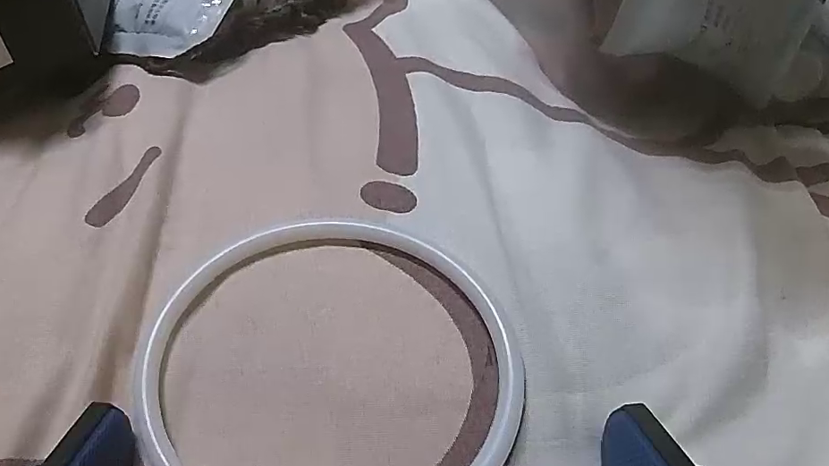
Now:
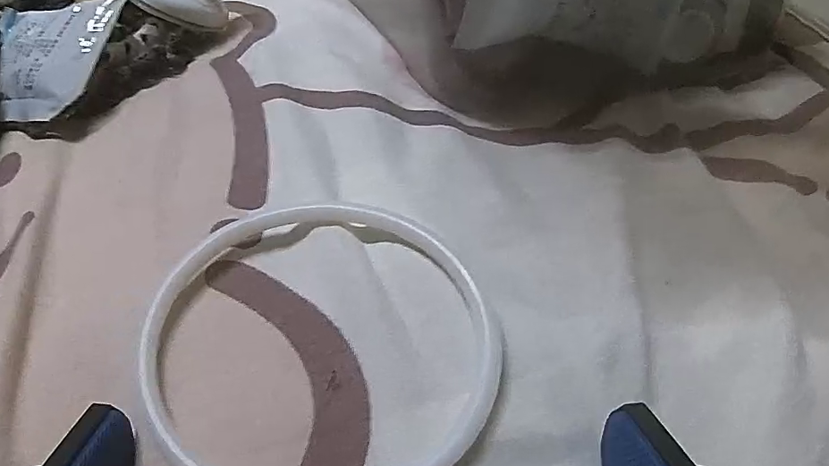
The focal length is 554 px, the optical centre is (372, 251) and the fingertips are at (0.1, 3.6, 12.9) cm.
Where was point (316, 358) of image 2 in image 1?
[473, 330]
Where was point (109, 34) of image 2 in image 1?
out of view
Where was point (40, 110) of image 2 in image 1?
[163, 46]
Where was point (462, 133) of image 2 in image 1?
[599, 134]
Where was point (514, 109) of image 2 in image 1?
[641, 120]
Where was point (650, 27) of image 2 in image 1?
[768, 63]
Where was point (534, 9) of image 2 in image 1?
[678, 28]
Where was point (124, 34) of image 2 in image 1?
out of view
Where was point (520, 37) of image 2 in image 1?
[656, 52]
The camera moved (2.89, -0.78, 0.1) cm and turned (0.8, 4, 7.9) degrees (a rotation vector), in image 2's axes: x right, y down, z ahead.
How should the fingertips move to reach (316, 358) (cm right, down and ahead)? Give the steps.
Match in image 1: (473, 330)
Lens distortion: small
Without the rotation = (473, 330) rotated by (-0.8, -4, -7.9) degrees = (444, 325)
Parallax in x = 444 - 316 = 128 px
Pixels from centre = 444 - 372 = 72 px
Depth = (focal length * move right - pixels from centre * move ahead) / parallax = (554 * 2.89 - 72 * 0.1) / 128 = (1601.06 - 7.2) / 128 = 1593.86 / 128 = 12.5 cm
Right of the camera = (x - centre x) * depth / focal length = (316 - 372) * 12.5 / 554 = -1.3 cm
Down from the camera = (y - centre y) * depth / focal length = (358 - 251) * 12.5 / 554 = 2.4 cm
Offset = (right, down, depth) - fingertips = (-1.3, 2.4, 12.5) - (0.1, 3.6, 12.9) = (-1.4, -1.2, -0.4) cm
Would the fingertips close on that exact spot? maybe
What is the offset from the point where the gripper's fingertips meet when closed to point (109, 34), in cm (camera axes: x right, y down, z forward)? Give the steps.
Match in image 1: out of view, so can't triangulate
Depth by eye ≈ 20.0 cm
Right of the camera ≈ -11.0 cm
Down from the camera ≈ -9.1 cm
Offset = (right, down, depth) - fingertips = (-11.0, -9.1, 20.0) - (0.1, 3.6, 12.9) = (-11.1, -12.7, 7.1) cm
Would the fingertips close on that exact spot? no
